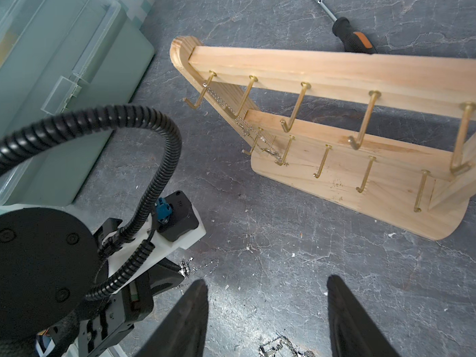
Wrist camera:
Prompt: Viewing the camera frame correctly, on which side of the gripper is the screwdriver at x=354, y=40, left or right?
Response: right

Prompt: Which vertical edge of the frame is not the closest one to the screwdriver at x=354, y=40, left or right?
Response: left

